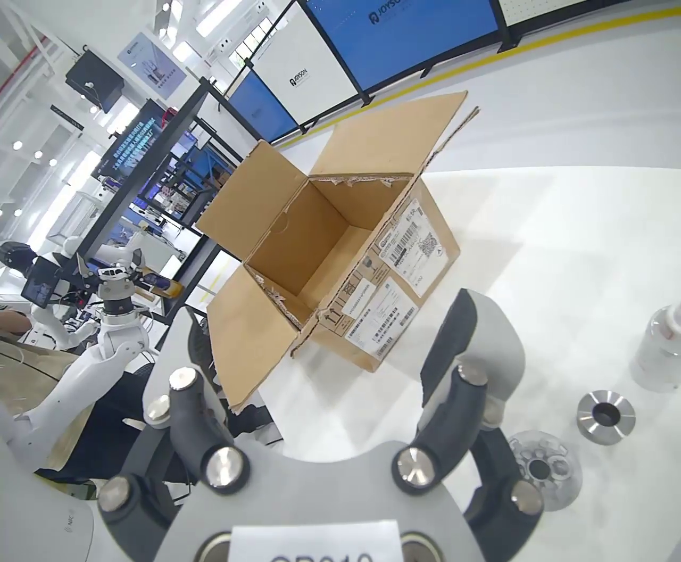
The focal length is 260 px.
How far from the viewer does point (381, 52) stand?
2.235 m

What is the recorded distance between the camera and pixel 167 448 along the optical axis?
0.257 ft

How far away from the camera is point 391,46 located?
6.976ft

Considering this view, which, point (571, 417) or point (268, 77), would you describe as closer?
point (571, 417)

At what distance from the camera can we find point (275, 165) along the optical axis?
1.757 ft

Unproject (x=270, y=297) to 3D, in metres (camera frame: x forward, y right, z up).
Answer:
(0.390, -0.099, -0.025)

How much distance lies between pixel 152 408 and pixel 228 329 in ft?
1.164

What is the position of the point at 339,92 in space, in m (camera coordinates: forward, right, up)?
(2.890, 0.039, 2.200)

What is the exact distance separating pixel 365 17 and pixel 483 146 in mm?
1690

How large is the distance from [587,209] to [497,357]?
363 millimetres

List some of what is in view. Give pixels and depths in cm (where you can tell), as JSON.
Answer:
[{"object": "ring", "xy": [606, 416]}, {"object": "box", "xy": [346, 250], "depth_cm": 59.8}]

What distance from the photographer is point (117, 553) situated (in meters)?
0.347

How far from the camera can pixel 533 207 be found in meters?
0.354

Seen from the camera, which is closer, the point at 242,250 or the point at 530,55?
the point at 242,250

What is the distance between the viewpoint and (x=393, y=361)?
38.9cm

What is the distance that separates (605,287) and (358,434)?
13.94 inches

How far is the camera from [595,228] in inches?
11.44
